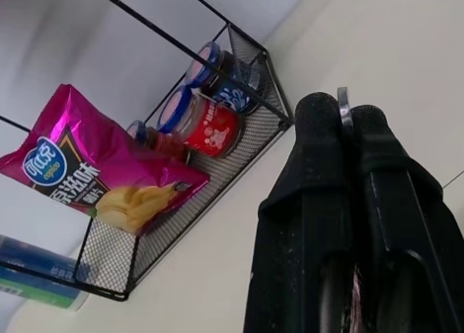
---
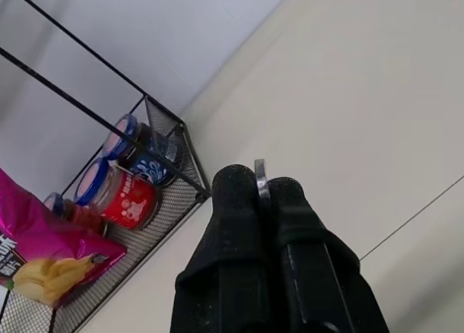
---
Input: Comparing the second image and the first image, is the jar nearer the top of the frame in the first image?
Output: Yes.
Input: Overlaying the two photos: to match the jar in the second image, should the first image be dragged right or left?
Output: Left.
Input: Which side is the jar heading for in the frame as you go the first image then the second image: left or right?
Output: Left.
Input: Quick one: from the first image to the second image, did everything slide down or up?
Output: Down.
